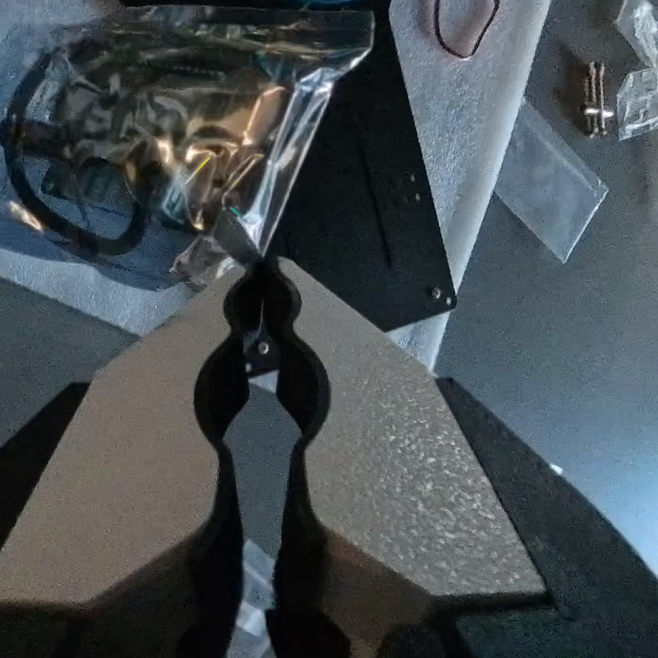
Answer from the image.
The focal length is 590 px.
closer one? the point at (x=49, y=217) / the point at (x=516, y=560)
the point at (x=516, y=560)
Estimate the distance from the camera to the point at (x=337, y=478).
7.9 centimetres
The point at (x=285, y=479) or the point at (x=236, y=13), which one's closer?
the point at (x=236, y=13)
